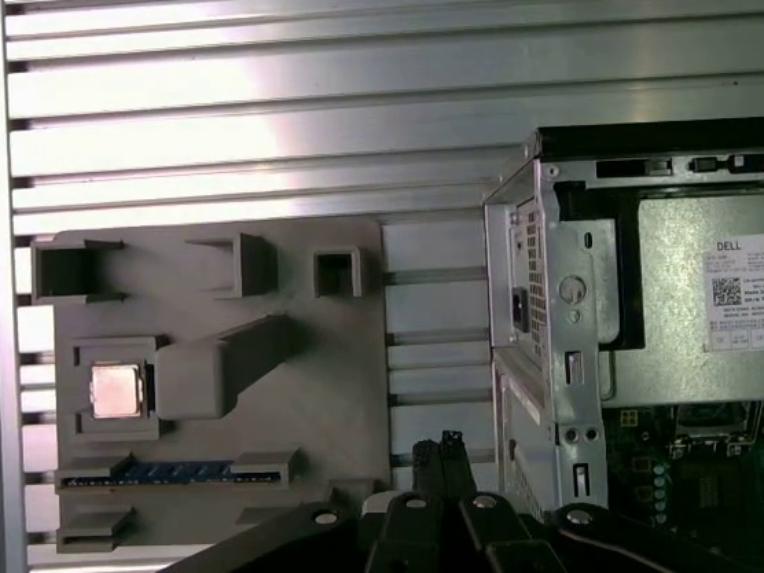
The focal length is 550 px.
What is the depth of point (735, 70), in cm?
35.8
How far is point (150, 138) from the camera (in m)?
0.366
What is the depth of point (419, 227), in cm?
35.9
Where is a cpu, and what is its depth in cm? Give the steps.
Position in the image: (117, 389)
Edge pixels: (116, 363), (116, 418)
Size in pixels = 418 - 363 = 55 px
True size: about 3.5 cm
Distance from the camera = focal length * true size / size in pixels = 550 * 3.5 / 55 = 35.0 cm
